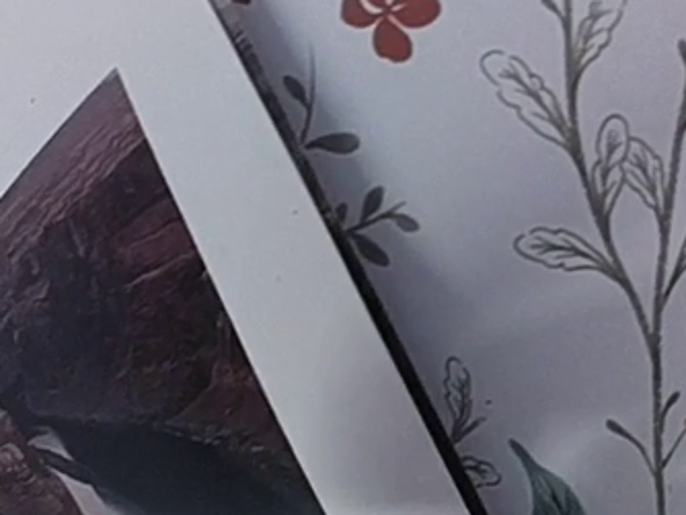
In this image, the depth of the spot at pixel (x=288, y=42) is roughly 11.3 centimeters.
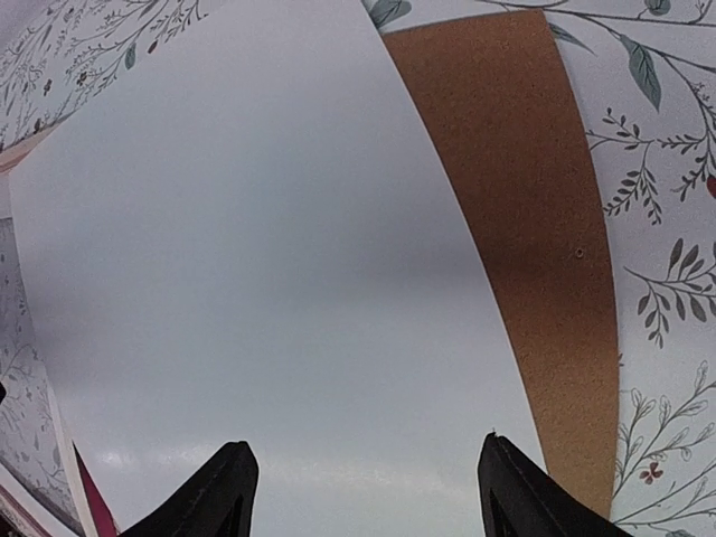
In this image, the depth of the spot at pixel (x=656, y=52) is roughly 12.3 centimeters.
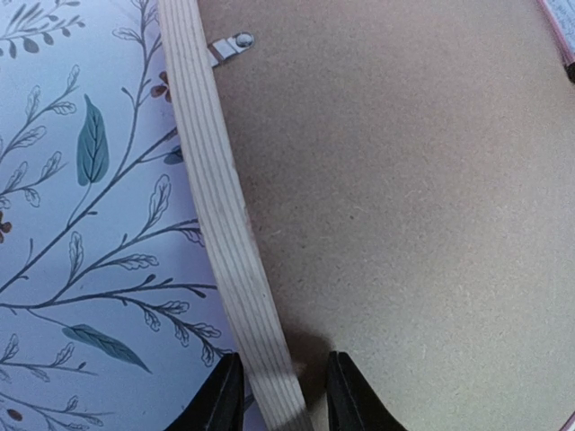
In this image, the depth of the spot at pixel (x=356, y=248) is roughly 10.3 centimeters.
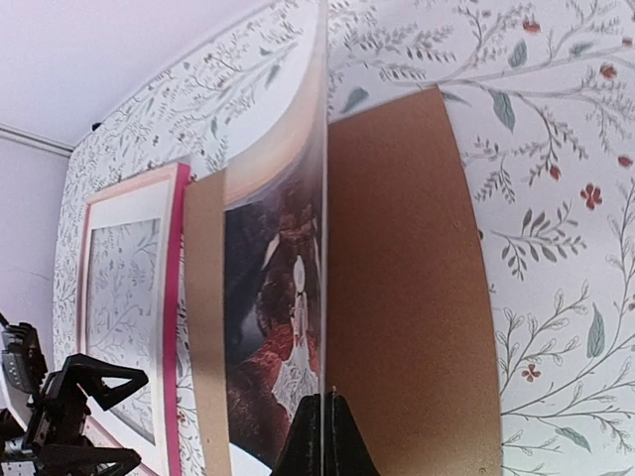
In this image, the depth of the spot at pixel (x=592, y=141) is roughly 17.6 centimeters.
